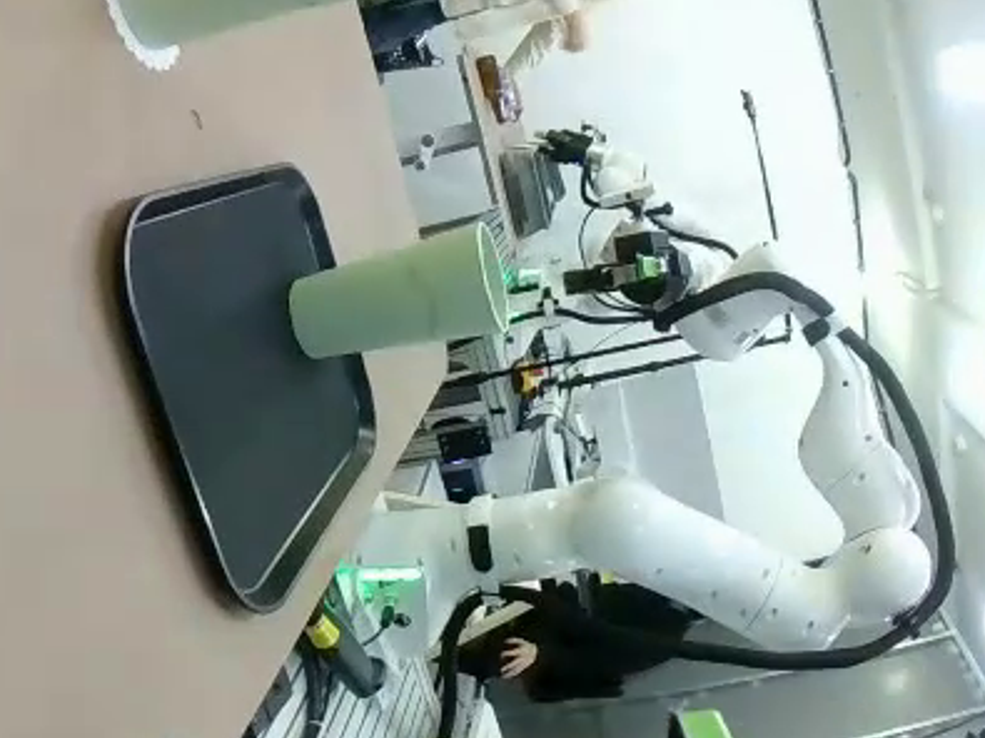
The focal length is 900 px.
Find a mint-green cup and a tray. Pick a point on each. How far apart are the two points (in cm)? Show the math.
Mint-green cup: at (435, 290), depth ≈ 65.0 cm
Tray: at (270, 427), depth ≈ 62.0 cm
Difference in the image plane ≈ 15.1 cm
Depth difference = 65.0 - 62.0 = 3.0 cm
Distance = √(difference in the image plane² + depth difference²) = √(15.1² + 3.0²) = 15.4 cm
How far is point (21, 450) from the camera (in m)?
0.37
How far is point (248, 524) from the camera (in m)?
0.56
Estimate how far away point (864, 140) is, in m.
3.63
